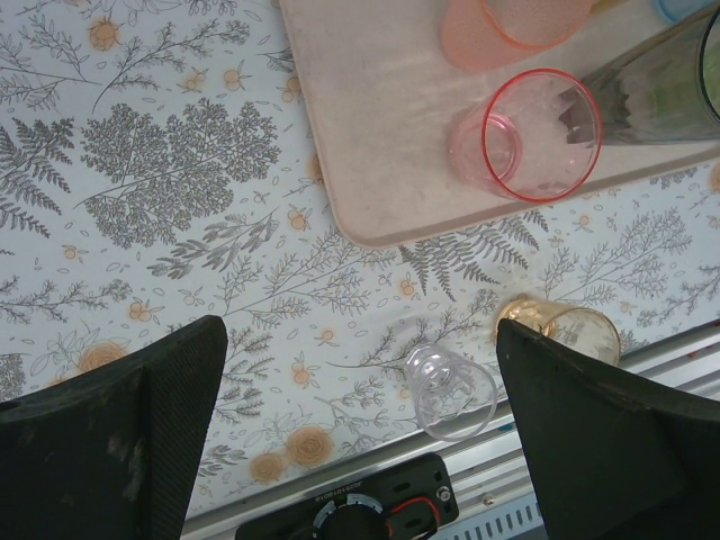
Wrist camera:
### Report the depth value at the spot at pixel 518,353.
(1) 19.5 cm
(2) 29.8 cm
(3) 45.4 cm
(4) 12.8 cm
(4) 12.8 cm

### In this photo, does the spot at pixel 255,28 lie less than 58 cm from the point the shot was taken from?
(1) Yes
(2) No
(1) Yes

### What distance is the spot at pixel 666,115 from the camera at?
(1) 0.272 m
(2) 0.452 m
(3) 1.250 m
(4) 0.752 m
(1) 0.272 m

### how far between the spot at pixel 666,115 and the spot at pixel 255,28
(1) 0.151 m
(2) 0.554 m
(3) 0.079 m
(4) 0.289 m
(4) 0.289 m

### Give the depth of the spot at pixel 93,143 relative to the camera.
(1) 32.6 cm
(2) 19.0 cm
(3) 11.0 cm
(1) 32.6 cm

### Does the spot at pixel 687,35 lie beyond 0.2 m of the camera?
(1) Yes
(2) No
(1) Yes

